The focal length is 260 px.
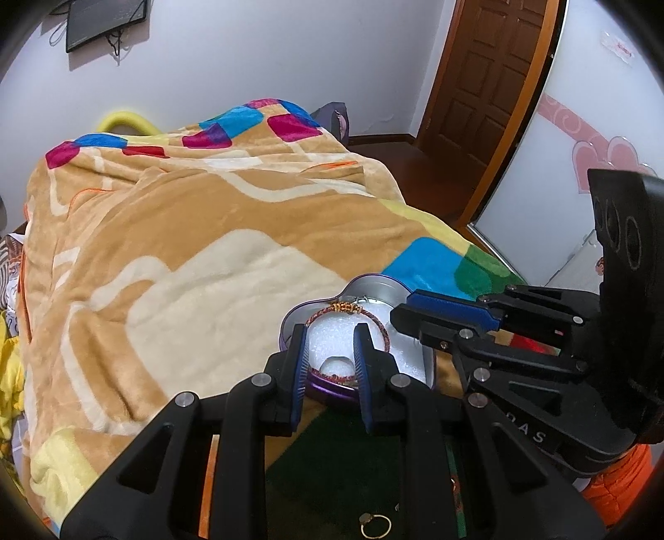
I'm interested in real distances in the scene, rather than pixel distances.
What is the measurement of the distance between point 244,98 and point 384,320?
1.345 m

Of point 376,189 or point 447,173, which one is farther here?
point 447,173

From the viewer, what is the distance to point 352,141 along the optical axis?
1.699m

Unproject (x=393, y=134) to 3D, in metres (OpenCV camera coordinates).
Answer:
(0.492, -1.082, 1.836)

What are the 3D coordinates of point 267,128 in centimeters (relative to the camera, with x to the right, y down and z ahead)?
(-15.4, -33.2, 52.9)

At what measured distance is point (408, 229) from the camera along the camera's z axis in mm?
269

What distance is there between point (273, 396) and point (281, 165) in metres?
0.456

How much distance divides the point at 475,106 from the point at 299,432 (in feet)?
6.373

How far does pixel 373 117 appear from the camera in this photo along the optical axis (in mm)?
1599

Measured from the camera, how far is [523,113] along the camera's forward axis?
2.092ft

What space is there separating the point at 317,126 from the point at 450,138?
4.905ft

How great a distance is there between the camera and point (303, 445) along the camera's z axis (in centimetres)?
12.7

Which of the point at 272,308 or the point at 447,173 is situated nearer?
the point at 272,308

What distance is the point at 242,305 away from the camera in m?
0.191

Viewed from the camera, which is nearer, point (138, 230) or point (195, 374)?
point (195, 374)

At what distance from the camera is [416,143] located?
6.211 feet

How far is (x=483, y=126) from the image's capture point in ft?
4.287

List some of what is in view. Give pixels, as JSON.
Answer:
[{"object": "small gold ring", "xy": [375, 527]}]
